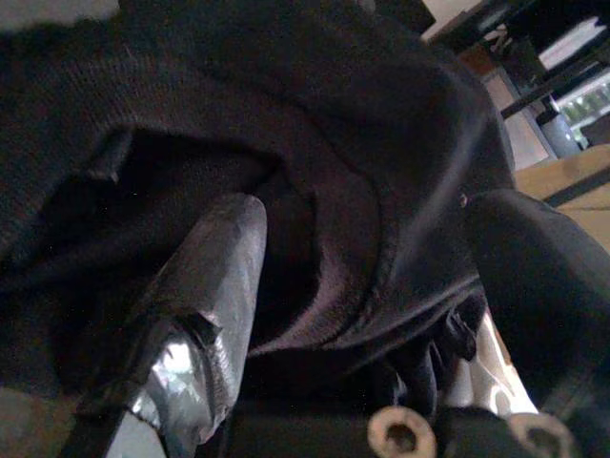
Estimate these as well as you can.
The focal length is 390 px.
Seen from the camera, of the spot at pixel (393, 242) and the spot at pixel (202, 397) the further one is the spot at pixel (393, 242).
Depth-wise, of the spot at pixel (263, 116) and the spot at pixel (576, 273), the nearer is the spot at pixel (576, 273).
